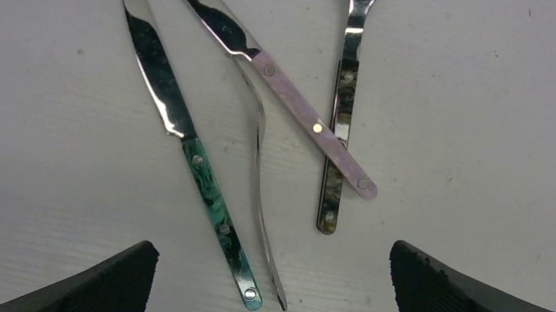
Left/right direction to push the teal-handled knife at (155, 65) to the pink-handled knife at (337, 152): right.
If the dark patterned handle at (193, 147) were picked up and set down at the pink-handled knife at (337, 152), it would have traveled across the image to the right.
The answer for where the dark patterned handle is vertically in the image relative to the teal-handled knife at (155, 65) is down.
In image terms, the vertical direction the pink-handled knife at (337, 152) must move to reach the teal-handled knife at (155, 65) is up.
